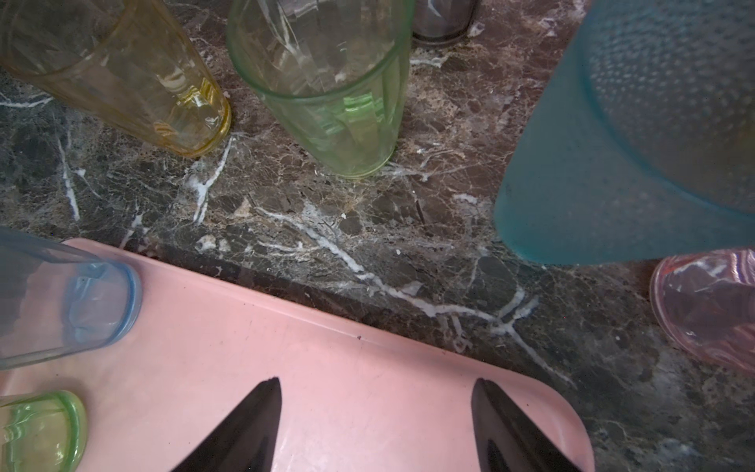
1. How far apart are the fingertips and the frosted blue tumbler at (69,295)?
18.5 centimeters
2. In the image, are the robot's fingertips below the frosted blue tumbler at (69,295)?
yes
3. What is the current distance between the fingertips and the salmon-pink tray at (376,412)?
7.8 centimeters
